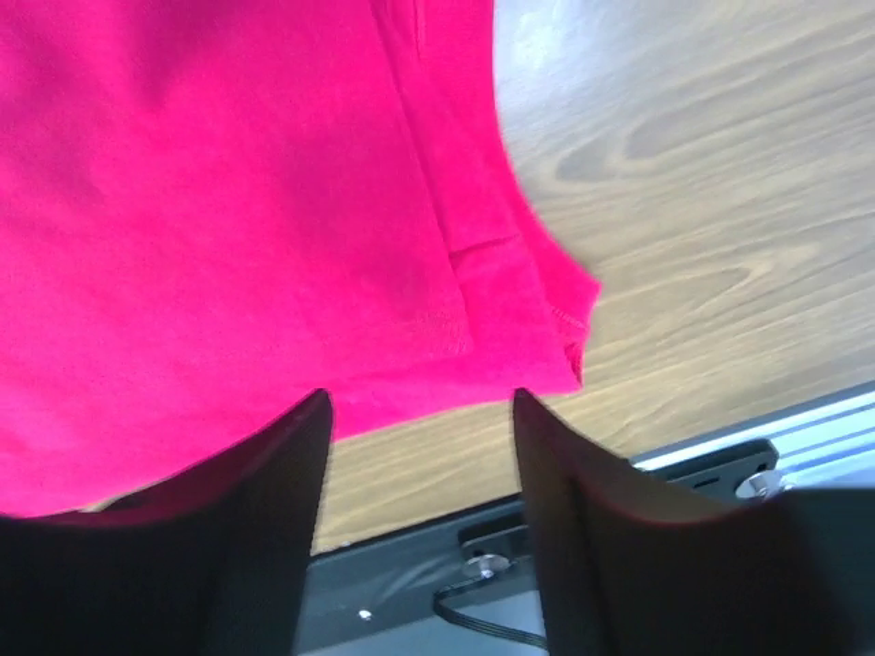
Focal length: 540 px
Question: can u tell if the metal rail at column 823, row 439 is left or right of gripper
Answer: right

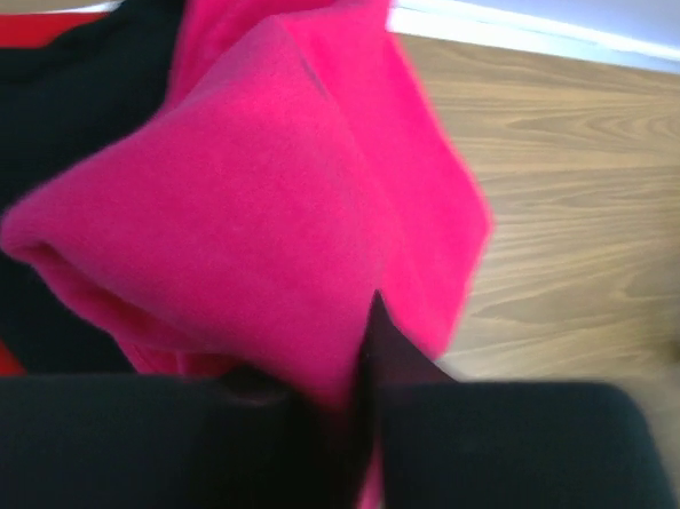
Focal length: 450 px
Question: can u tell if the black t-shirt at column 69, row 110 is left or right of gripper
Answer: left

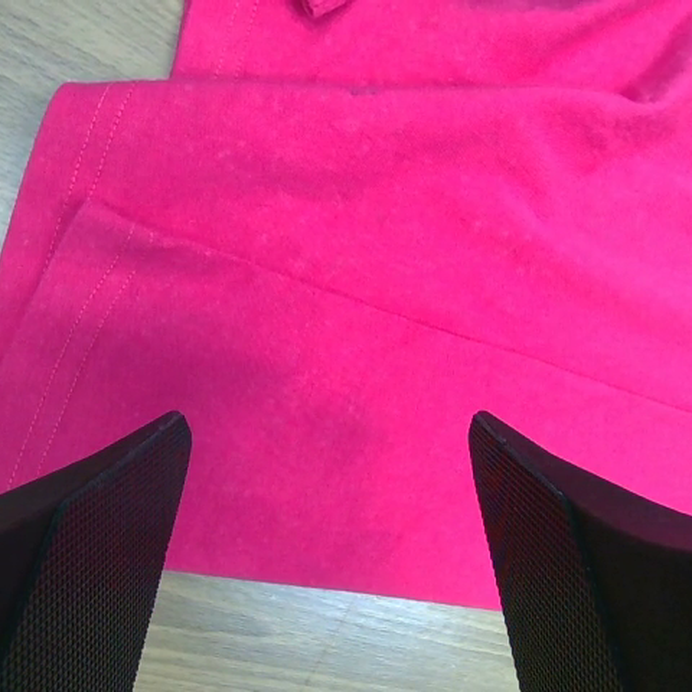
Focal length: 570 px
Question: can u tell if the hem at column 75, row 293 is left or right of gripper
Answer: left

